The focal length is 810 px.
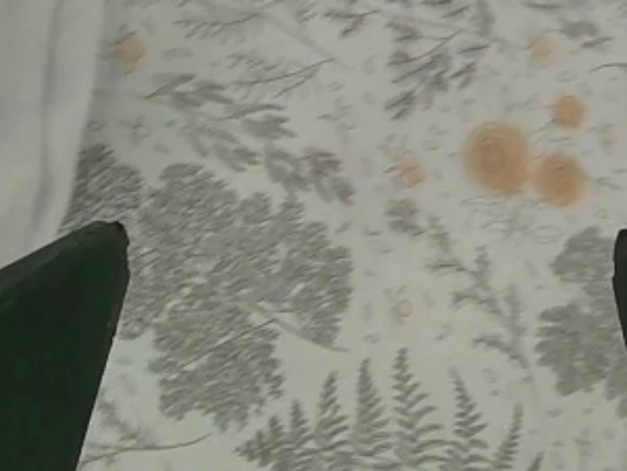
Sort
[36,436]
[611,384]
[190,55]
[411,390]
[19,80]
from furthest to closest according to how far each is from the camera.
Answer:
[611,384] → [411,390] → [190,55] → [19,80] → [36,436]

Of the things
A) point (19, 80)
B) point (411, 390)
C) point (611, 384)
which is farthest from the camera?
point (611, 384)

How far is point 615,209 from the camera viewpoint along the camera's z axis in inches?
17.39

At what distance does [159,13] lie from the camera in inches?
14.21

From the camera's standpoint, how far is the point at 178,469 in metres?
0.359

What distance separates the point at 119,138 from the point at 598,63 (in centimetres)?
26.6

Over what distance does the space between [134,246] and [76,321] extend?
226 mm

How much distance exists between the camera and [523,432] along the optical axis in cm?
41.5

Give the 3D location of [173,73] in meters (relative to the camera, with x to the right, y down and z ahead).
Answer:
(-0.062, -0.072, 0.362)

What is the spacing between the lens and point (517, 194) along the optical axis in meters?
0.420

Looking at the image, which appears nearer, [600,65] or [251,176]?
[251,176]

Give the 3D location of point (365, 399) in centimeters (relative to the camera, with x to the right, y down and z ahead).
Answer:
(2.5, 7.5, 38.8)

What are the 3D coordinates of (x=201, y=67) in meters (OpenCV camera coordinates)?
(-0.051, -0.076, 0.366)

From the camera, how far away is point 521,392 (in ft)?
1.365

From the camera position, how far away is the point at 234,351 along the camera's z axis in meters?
0.368

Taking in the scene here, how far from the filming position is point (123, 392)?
352 millimetres

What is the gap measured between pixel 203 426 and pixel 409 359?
0.101 m

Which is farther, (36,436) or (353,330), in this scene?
(353,330)

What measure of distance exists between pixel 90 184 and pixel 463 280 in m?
0.183

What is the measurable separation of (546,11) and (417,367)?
206 millimetres

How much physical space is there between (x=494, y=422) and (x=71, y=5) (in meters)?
0.277

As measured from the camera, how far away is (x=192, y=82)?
0.365m
